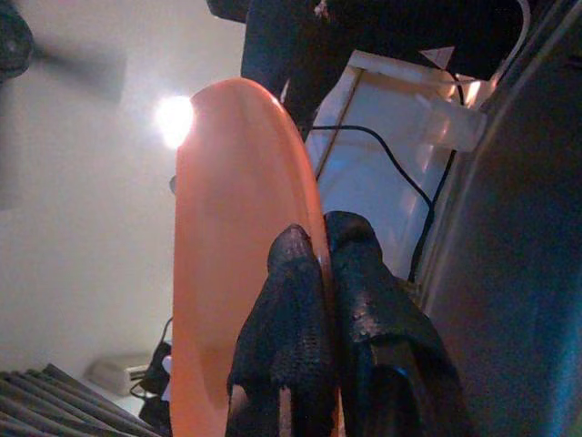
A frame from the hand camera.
In this image, the depth of point (215, 416) is roughly 20.5 cm.
The distance from the camera to point (398, 195) comes out to 58.4 cm.
Point (433, 191) is at a depth of 55.6 cm.
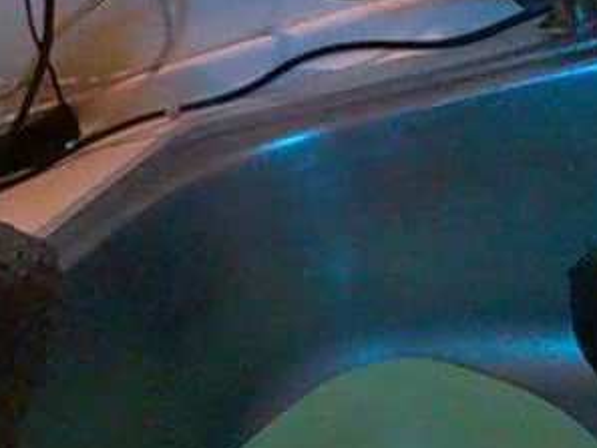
In this image, the depth of point (386, 63) is roughly 49.0 cm.
The distance from the camera to point (370, 252) comes out to 45.9 cm.
Point (362, 248) is at a depth of 45.9 cm.
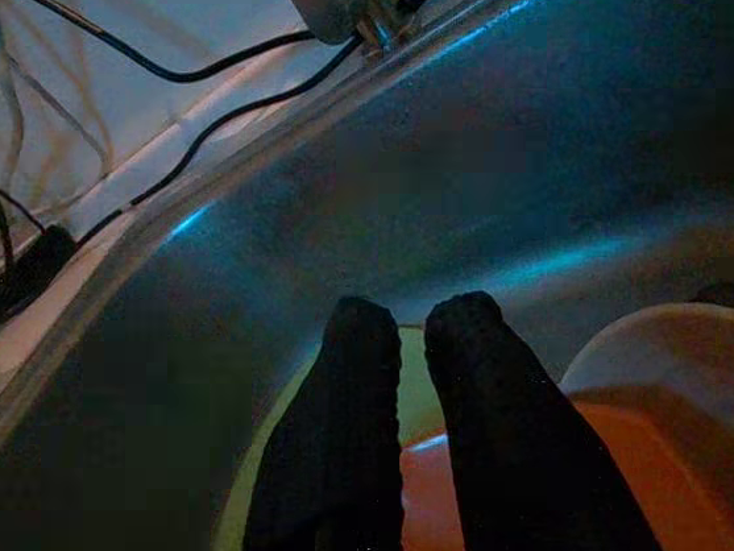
In this image, the depth of point (266, 328) is roughly 38.9 cm.
The distance from the camera to point (131, 247) comes out to 36.8 cm.
Point (228, 293) is at a depth of 37.4 cm.
